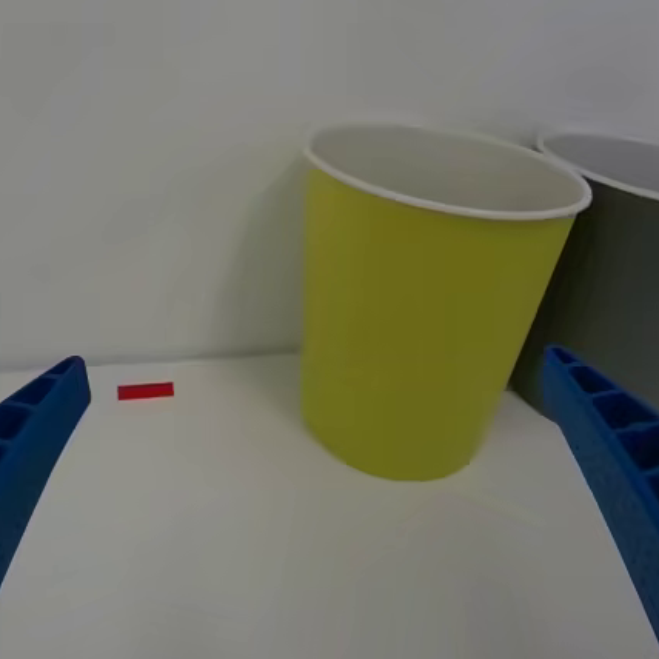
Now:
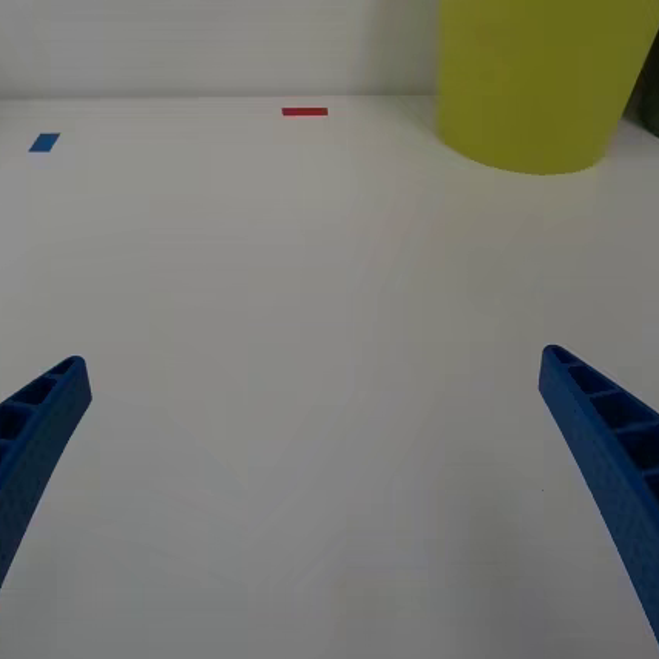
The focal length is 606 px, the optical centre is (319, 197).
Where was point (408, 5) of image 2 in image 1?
[267, 263]
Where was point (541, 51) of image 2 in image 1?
[418, 364]
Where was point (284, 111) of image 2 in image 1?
[119, 392]
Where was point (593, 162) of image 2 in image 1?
[473, 457]
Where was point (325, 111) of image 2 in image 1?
[170, 389]
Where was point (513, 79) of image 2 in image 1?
[388, 389]
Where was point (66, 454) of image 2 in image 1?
out of view
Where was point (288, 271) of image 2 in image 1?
out of view
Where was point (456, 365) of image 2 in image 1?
out of view
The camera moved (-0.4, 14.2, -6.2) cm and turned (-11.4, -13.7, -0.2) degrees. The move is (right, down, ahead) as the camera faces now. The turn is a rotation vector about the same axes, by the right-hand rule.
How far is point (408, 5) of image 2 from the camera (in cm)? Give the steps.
Match in image 1: (267, 263)
Lens distortion: small
Corrected for the turn = (267, 263) rotated by (11.4, 13.7, 0.2) degrees = (413, 142)
Disparity in y = 142 - 5 = 137 px
Pixels from centre = 142 - 197 = -55 px
Depth = (focal length · move down - pixels from centre · move ahead) / disparity = (606 · 14.2 - (-55) · (-6.2)) / 137 = (8605.2 - 341) / 137 = 8264.2 / 137 = 60.3 cm
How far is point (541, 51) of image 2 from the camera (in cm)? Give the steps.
Match in image 1: (418, 364)
Lens distortion: small
Corrected for the turn = (418, 364) rotated by (11.4, 13.7, 0.2) degrees = (569, 247)
Disparity in y = 247 - 51 = 196 px
Pixels from centre = 247 - 197 = 50 px
Depth = (focal length · move down - pixels from centre · move ahead) / disparity = (606 · 14.2 - 50 · (-6.2)) / 196 = (8605.2 - (-310)) / 196 = 8915.2 / 196 = 45.5 cm
